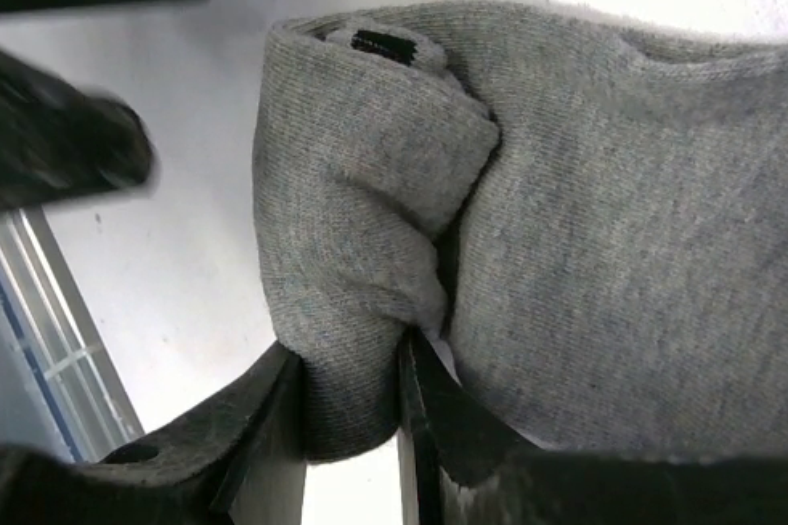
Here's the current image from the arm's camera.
- Give the horizontal offset in the image from the fingertips to the grey sock located at x=666, y=288. I need it in millimetres. Return JSON. Positive means right.
- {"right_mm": 55}
